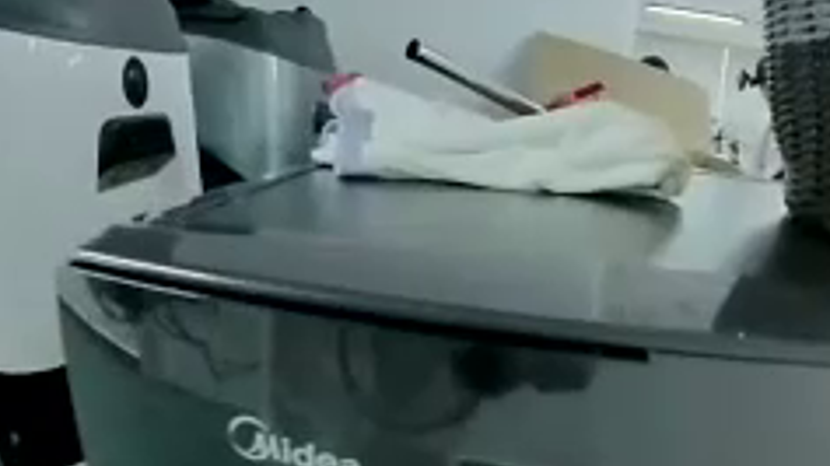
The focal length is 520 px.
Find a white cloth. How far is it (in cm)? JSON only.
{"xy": [600, 148], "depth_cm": 37.8}
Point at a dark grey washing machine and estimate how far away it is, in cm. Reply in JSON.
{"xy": [709, 376], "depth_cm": 13.9}
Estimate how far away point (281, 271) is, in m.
0.172
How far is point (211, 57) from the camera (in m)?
0.969
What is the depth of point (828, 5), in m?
0.277
